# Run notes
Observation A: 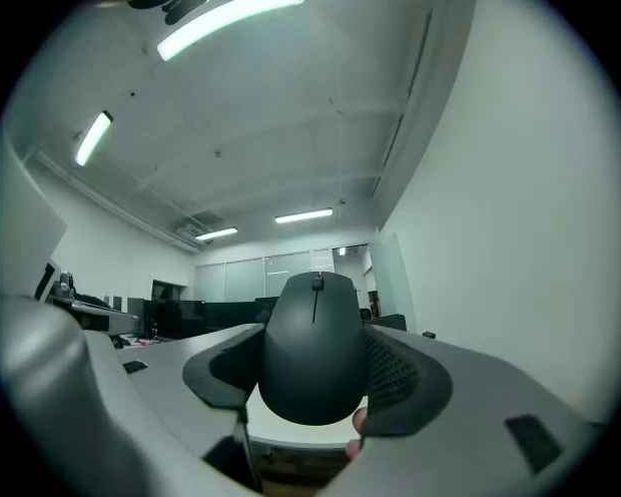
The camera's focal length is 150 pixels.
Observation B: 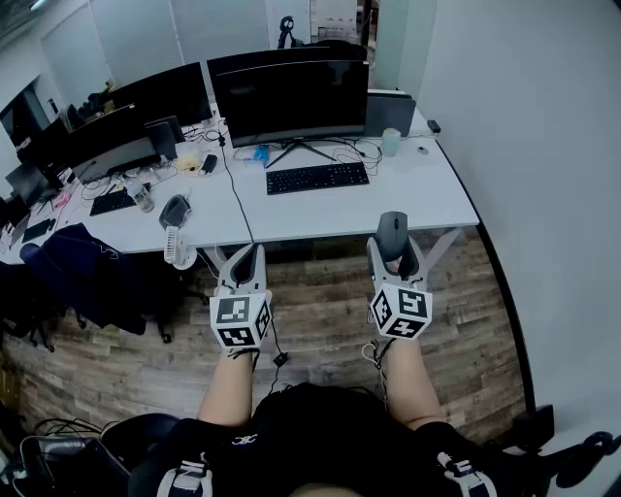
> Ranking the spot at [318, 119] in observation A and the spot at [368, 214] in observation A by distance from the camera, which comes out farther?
The spot at [368, 214] in observation A
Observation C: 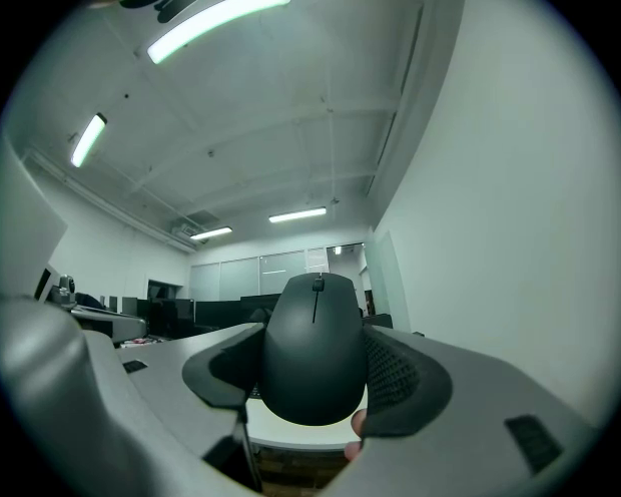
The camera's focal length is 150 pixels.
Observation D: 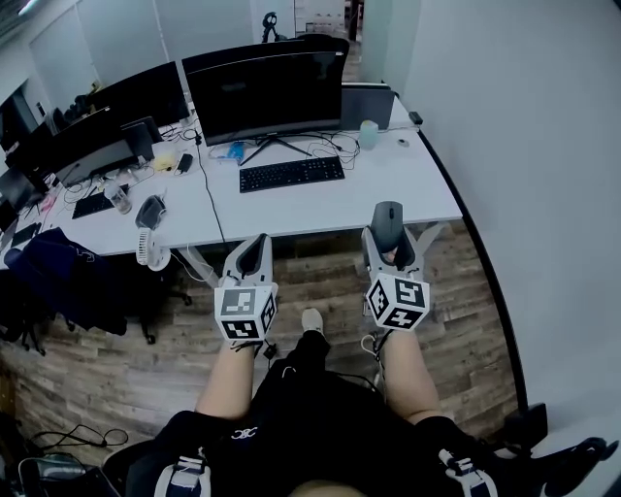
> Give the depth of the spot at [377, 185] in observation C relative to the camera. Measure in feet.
12.1 feet
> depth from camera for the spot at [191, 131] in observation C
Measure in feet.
6.1 feet
